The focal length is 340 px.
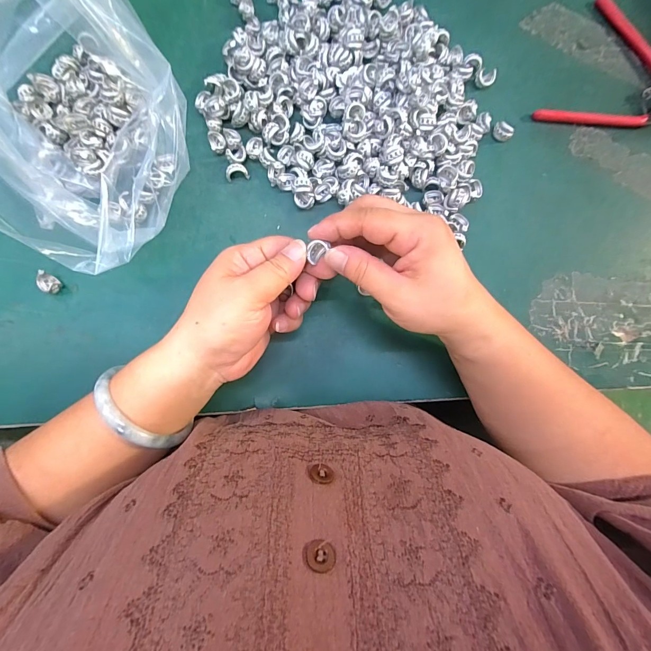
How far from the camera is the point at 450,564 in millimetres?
147

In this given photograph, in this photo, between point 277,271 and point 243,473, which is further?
point 277,271

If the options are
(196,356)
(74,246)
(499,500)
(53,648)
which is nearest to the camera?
(53,648)

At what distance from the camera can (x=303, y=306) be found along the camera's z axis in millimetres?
243

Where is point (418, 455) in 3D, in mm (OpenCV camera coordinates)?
(53, 74, 194)

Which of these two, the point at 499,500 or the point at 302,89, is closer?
the point at 499,500

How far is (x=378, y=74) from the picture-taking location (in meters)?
0.29

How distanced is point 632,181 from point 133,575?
1.517 ft

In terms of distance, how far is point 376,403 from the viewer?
268mm

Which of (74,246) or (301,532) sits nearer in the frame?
(301,532)

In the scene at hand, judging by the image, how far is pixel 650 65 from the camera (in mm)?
323

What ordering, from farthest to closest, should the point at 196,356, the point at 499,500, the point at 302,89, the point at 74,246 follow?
1. the point at 302,89
2. the point at 74,246
3. the point at 196,356
4. the point at 499,500

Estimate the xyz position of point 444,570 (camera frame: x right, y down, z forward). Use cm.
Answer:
(5.1, 10.5, 14.6)

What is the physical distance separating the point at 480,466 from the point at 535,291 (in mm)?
187

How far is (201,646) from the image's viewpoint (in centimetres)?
12.1

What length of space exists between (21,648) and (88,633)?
2.4 cm

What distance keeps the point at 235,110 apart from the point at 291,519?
1.024 ft

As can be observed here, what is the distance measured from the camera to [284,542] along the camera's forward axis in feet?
0.50

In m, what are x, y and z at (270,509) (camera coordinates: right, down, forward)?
(-0.026, 0.086, 0.161)

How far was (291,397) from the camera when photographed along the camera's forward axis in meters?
0.29

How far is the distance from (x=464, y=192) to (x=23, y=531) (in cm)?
37.5

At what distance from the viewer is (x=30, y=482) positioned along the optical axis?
19.7cm

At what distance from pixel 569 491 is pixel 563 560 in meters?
0.08
